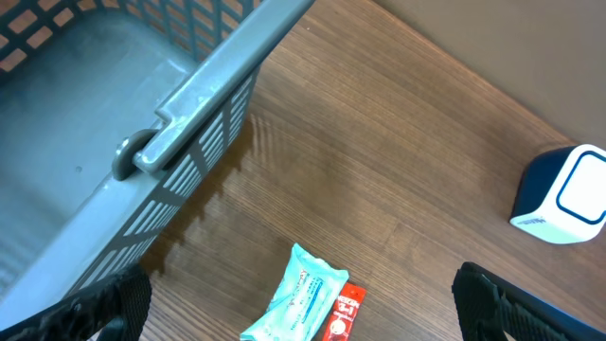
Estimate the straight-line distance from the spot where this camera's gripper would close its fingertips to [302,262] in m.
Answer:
0.292

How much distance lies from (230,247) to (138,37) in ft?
0.935

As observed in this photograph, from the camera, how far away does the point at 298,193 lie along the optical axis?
402mm

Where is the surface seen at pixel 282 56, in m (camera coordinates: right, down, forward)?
(-0.030, -0.164, 0.438)

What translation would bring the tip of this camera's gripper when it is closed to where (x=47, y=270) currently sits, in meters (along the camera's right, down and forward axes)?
(-0.110, 0.009, 0.037)

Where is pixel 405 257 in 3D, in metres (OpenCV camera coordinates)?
(0.136, 0.115, 0.410)

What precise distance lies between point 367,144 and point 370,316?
0.743ft

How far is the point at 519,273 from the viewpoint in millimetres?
433

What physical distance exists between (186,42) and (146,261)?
0.852ft

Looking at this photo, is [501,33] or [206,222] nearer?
[206,222]

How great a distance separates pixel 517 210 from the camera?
0.438 meters

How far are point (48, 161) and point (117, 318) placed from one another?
0.350 metres

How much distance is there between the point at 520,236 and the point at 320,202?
303 millimetres

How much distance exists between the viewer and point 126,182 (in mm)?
144

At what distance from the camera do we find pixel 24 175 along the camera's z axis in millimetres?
330

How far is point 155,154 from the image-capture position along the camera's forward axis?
0.133 meters

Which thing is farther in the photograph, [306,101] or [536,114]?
[536,114]

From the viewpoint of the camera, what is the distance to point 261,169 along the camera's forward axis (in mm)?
400

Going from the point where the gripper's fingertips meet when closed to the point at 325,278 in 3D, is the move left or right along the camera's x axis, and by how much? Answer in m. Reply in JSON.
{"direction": "right", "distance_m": 0.027}

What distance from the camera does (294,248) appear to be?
1.239ft

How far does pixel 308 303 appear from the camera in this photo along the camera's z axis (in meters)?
0.351

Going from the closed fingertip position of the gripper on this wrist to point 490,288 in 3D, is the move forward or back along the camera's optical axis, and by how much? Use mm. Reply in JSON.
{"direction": "back", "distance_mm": 19}

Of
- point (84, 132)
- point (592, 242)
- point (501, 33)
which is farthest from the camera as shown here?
point (592, 242)

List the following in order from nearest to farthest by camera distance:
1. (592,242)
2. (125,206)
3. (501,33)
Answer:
1. (125,206)
2. (501,33)
3. (592,242)

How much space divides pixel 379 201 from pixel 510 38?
0.290 m

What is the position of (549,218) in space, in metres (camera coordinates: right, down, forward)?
(0.319, 0.061, 0.395)
